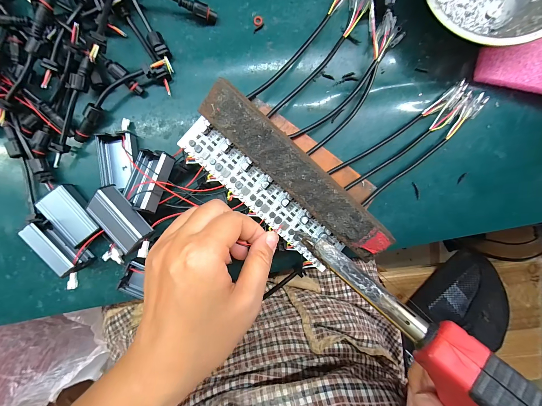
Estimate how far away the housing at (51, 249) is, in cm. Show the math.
Edge pixels: (30, 222), (77, 270)
Actual size ≈ 5.8 cm
Size in pixels = sqrt((77 - 30)^2 + (270 - 222)^2) = 67 px
Focal length ≈ 240 px
Depth = focal length * actual size / size in pixels = 240 * 5.8 / 67 = 20.8 cm
